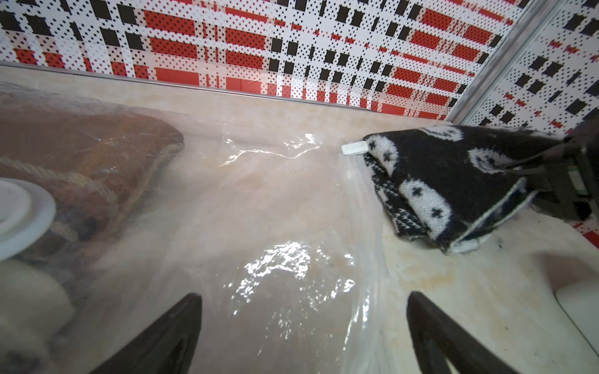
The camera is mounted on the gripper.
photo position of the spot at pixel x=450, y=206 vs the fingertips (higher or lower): higher
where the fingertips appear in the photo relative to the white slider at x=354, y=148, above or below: below
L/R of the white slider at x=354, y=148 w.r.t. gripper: right
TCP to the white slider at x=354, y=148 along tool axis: 9.1 inches
